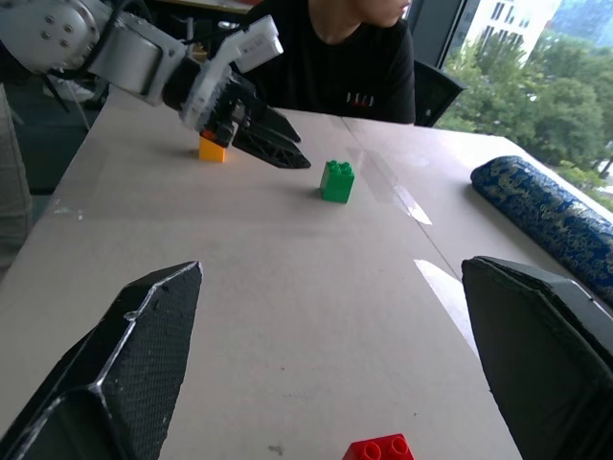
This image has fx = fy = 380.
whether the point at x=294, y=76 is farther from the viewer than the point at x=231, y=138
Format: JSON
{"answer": true}
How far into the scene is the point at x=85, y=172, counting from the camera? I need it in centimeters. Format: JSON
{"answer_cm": 39.9}
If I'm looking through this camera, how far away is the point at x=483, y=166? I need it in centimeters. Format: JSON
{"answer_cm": 55.0}
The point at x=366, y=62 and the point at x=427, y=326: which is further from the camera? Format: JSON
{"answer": "point at x=366, y=62"}
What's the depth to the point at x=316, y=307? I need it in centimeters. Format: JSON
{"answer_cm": 31.1}
